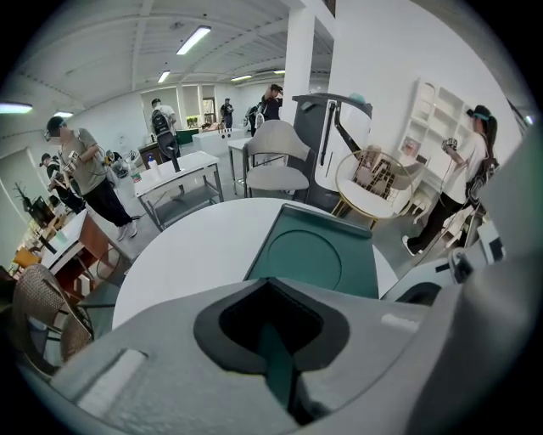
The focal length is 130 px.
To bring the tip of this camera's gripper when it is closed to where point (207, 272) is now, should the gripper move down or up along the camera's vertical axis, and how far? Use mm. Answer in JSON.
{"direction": "down", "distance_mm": 44}

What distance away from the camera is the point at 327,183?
1147 mm

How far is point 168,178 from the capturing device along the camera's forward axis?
31.08 inches

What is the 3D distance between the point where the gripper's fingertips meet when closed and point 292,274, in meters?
0.028

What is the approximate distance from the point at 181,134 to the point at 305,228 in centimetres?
644.0

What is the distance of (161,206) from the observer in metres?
1.094

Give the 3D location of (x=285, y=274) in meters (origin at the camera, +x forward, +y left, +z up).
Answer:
(0.128, -0.019, -0.064)

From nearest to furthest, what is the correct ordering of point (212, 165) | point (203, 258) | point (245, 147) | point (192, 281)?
point (192, 281) → point (203, 258) → point (245, 147) → point (212, 165)

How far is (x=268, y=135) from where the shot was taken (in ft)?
3.126

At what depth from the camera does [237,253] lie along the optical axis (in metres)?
0.224

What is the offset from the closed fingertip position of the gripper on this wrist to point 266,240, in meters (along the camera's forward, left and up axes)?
(0.042, 0.010, 0.023)

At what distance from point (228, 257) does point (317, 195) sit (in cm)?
125.3

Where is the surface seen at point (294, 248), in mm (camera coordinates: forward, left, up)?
(146, -31, -40)

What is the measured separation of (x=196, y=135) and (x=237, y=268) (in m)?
4.317

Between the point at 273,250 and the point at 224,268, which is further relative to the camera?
the point at 224,268

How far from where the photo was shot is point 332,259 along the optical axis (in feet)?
0.439

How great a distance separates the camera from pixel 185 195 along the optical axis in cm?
122.9

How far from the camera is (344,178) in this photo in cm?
100.6

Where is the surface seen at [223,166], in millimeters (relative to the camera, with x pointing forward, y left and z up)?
(2675, 996, 1072)

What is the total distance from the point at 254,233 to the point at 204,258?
0.351ft

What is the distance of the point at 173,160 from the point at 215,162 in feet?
1.149

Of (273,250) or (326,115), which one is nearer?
(273,250)

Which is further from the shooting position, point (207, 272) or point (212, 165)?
point (212, 165)

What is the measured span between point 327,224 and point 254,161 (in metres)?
1.348

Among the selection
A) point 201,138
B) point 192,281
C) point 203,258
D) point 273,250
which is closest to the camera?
point 273,250

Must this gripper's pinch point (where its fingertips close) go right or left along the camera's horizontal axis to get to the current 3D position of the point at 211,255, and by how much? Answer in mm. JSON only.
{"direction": "left", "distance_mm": 111}

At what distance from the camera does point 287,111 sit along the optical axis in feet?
4.533
